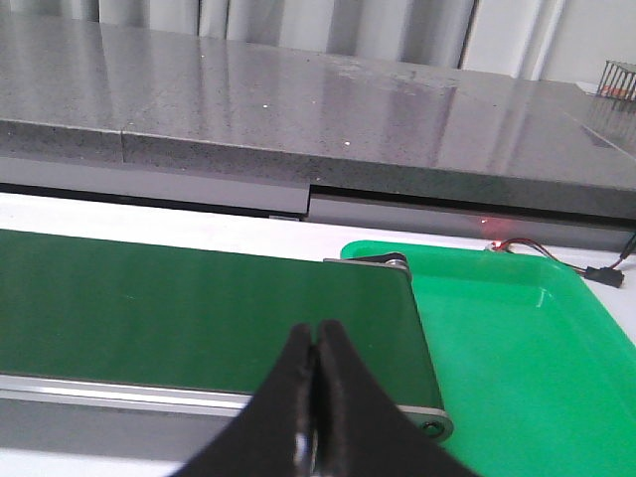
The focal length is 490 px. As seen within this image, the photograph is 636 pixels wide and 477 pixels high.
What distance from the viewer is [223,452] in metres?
0.065

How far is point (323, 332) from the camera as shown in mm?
105

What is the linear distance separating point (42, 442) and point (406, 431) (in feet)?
1.114

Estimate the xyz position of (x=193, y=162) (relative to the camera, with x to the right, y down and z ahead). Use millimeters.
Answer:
(-144, -77, 581)

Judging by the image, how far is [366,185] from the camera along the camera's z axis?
0.598m

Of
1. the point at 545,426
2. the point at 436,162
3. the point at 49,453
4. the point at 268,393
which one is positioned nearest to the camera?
the point at 268,393

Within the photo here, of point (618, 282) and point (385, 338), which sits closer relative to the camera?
point (385, 338)

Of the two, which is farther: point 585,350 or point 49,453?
point 585,350

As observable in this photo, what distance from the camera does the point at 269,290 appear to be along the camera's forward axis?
1.272 feet

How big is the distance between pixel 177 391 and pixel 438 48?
42.65 inches

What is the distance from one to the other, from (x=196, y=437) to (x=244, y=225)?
1.024 ft

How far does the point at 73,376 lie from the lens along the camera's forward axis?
0.296 meters

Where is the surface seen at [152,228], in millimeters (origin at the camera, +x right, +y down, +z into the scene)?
(-190, 1, 576)

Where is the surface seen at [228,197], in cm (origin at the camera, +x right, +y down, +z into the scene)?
(-10.9, -3.7, 61.4)

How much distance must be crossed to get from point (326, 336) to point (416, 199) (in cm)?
55.0

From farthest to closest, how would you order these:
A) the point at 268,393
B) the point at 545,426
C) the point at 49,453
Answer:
the point at 545,426 → the point at 49,453 → the point at 268,393

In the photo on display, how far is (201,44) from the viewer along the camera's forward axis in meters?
1.036

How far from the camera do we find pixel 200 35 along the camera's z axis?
1113mm

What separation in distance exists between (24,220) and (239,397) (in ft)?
1.316

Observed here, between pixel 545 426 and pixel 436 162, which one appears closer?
pixel 545 426

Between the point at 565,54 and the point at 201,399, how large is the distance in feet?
3.876

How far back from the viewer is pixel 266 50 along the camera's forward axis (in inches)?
42.30

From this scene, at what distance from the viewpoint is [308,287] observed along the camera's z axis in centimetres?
39.7
